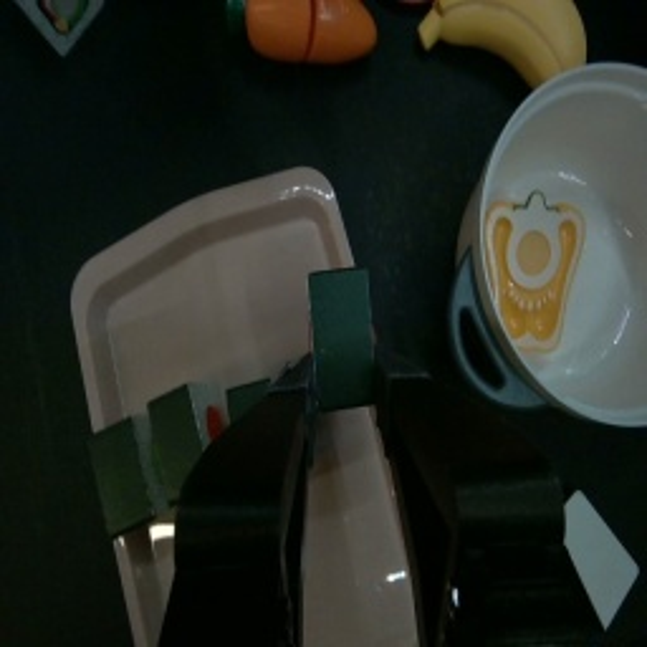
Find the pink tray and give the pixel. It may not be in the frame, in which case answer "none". (188, 279)
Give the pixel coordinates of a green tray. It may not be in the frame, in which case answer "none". none
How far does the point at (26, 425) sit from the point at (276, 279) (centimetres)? Roughly 14.3 centimetres.
